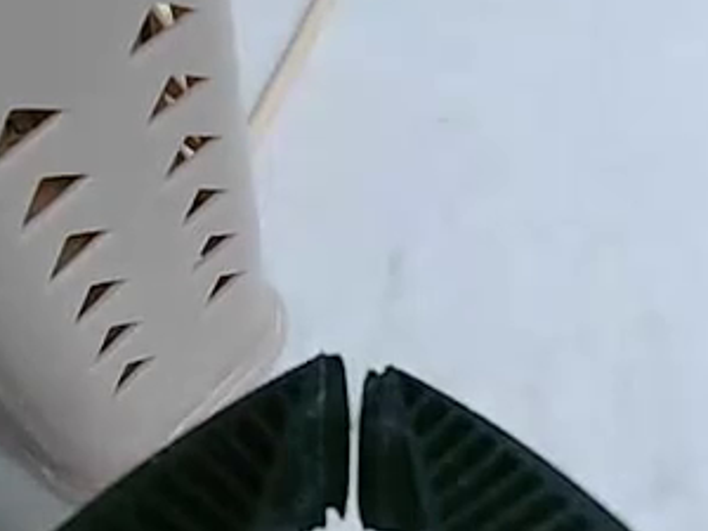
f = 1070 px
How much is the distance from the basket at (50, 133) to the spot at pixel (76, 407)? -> 3.3 inches
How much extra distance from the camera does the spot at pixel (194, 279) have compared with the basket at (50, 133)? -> 2.7 inches
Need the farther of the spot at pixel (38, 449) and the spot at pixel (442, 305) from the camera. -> The spot at pixel (442, 305)
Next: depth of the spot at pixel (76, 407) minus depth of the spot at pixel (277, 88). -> -4.2 inches
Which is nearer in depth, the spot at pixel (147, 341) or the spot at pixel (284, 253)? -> The spot at pixel (147, 341)
